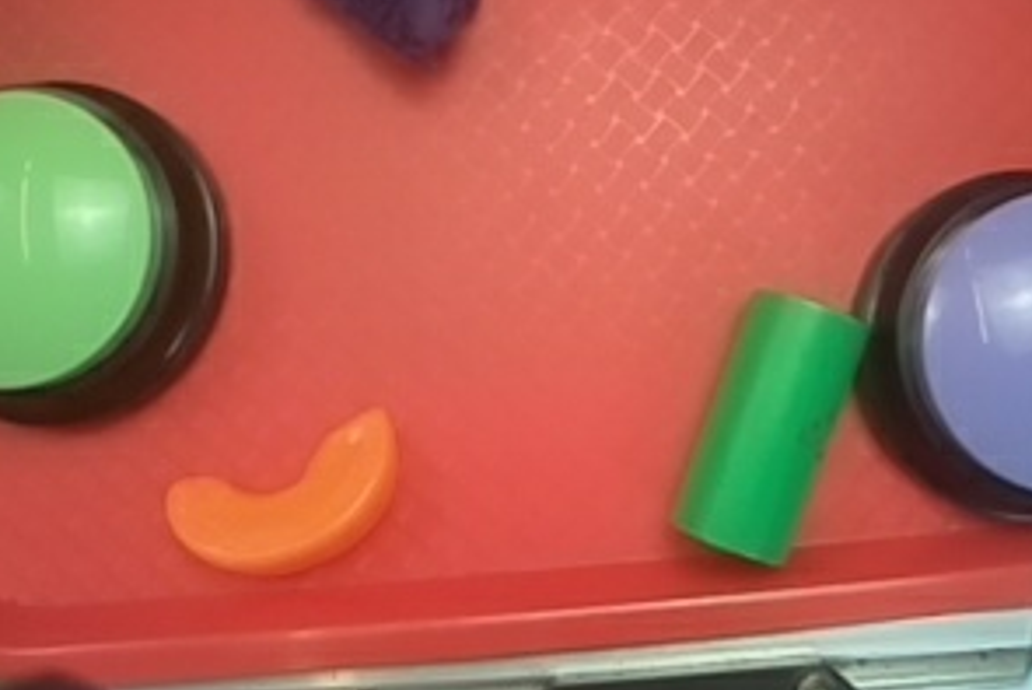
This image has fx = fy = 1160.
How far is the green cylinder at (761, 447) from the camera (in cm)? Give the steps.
Actual size ≈ 6.2 cm
Edge pixels: (723, 551), (817, 301)
Apparent size = sqrt((817 - 723)^2 + (551 - 301)^2) = 267 px
Distance from the camera = focal length * actual size / apparent size = 1160 * 6.2 / 267 = 26.9 cm
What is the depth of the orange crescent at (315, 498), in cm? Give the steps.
Actual size ≈ 5.6 cm
Edge pixels: (183, 547), (397, 469)
Apparent size = sqrt((397 - 183)^2 + (547 - 469)^2) = 228 px
Distance from the camera = focal length * actual size / apparent size = 1160 * 5.6 / 228 = 28.5 cm
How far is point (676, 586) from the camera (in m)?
0.28
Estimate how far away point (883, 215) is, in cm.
30.2
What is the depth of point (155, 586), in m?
0.29
